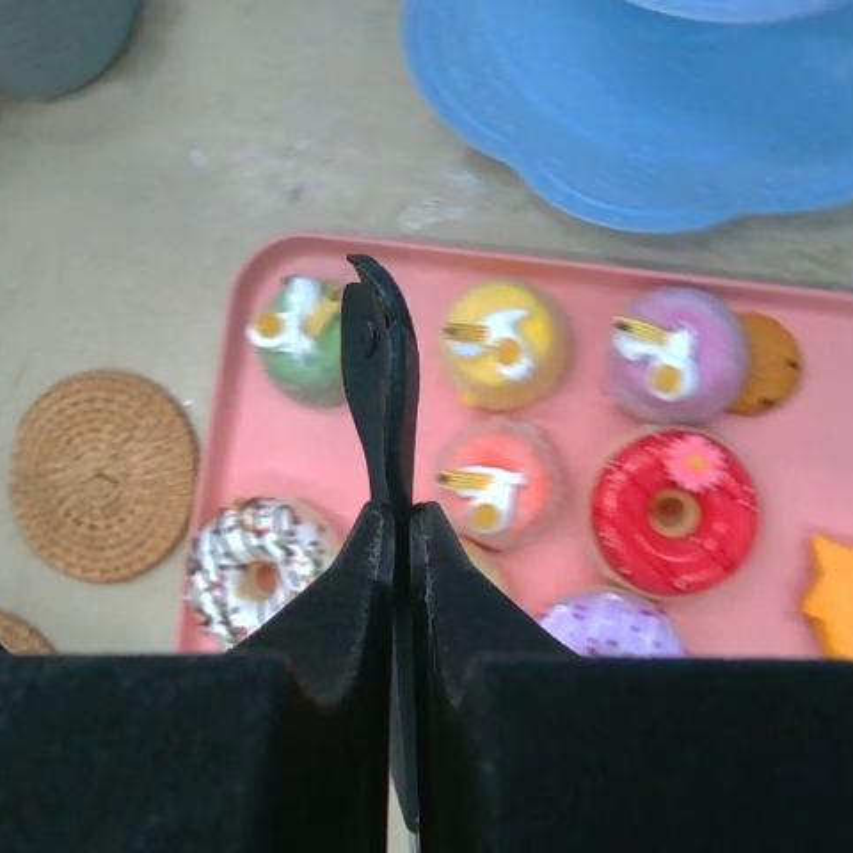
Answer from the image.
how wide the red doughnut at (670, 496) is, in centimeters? Approx. 6.1 centimeters
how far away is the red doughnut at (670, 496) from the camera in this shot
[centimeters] Approx. 29.5 centimeters
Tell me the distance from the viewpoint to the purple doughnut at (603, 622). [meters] Approx. 0.293 meters
